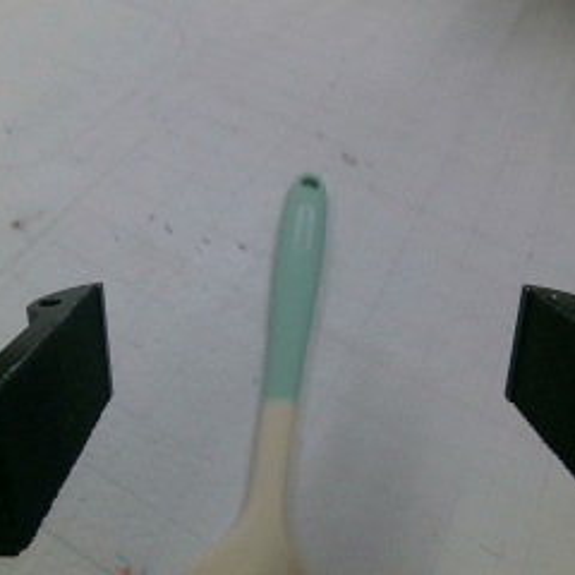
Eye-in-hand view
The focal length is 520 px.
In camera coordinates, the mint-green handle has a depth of 9 inches.
